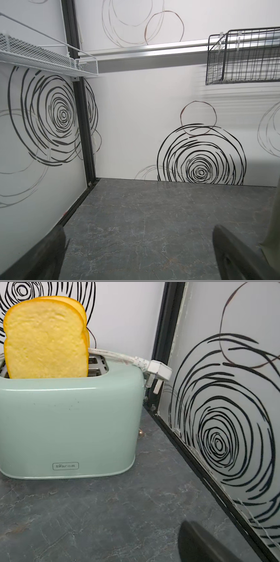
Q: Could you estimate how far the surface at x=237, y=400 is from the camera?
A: approx. 16.0 inches
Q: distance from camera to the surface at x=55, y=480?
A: approx. 13.4 inches
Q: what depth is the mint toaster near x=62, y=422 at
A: approx. 10.8 inches
